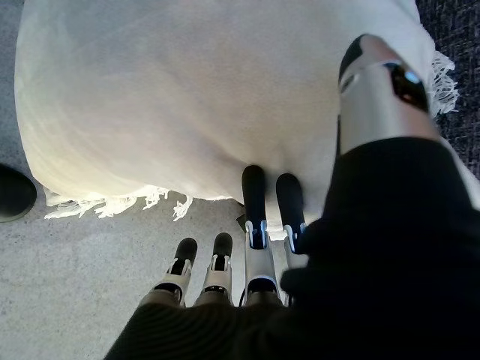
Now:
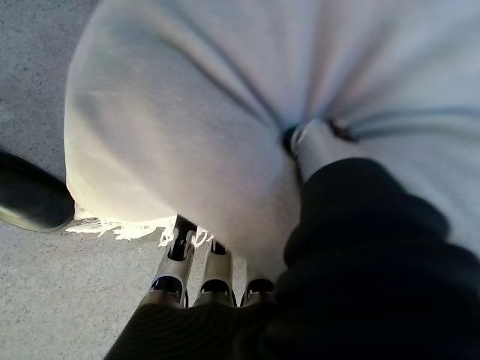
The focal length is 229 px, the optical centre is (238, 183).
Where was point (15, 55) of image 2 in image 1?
out of view
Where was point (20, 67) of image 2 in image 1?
out of view
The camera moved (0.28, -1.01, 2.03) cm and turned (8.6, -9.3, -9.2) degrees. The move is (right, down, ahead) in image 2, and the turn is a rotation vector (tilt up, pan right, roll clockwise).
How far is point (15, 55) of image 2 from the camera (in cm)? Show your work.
Match in image 1: out of view, so can't triangulate
Estimated depth ≈ 26.9 cm
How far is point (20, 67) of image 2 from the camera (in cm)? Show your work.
Match in image 1: out of view, so can't triangulate
Estimated depth ≈ 27.0 cm
